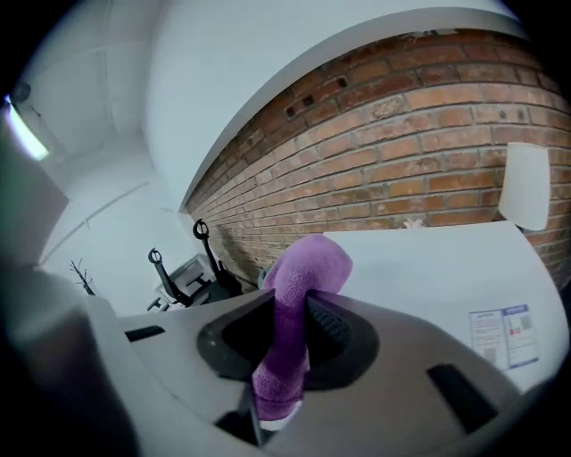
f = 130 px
**Is the camera closer to the cloth near (303, 277) than to the surface at (236, 307)? Write 1 for yes and 0 for no. Don't guess: give N/A if it isn't shown.**
0

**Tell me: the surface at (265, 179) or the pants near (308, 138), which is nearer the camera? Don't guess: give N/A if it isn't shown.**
N/A

**How far does the surface at (396, 163) sit from the surface at (366, 169)? No need to be exact.**
9 cm

